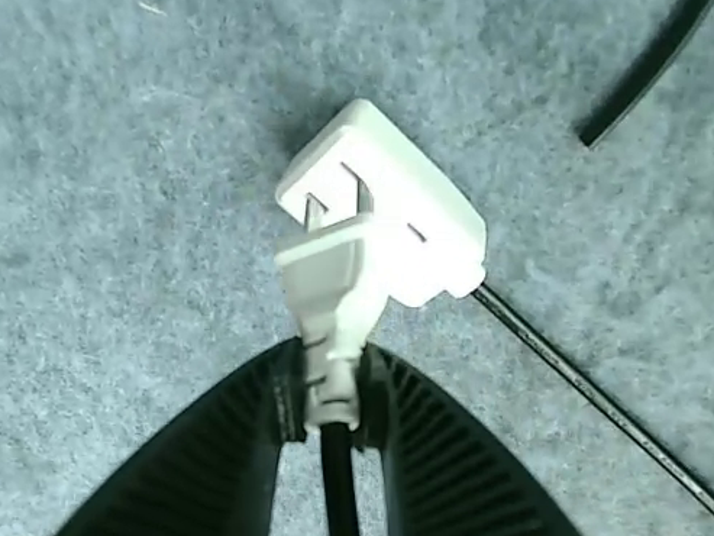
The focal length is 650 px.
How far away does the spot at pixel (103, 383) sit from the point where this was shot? Looks like 22.7 centimeters.
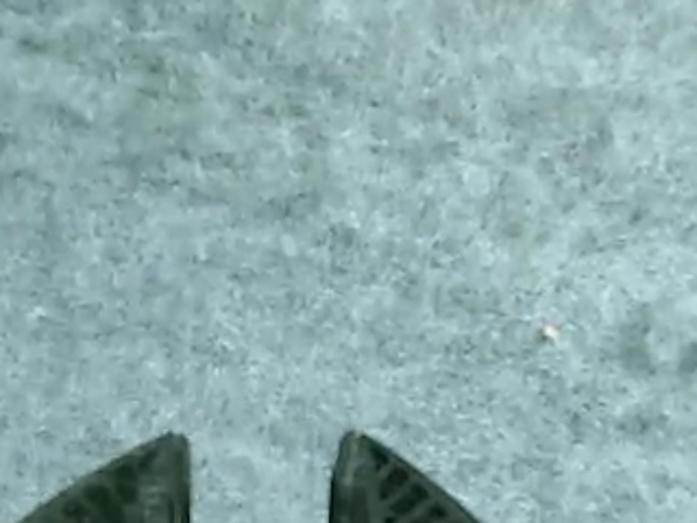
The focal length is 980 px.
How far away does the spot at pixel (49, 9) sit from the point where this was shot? Looks like 18.2 centimeters.
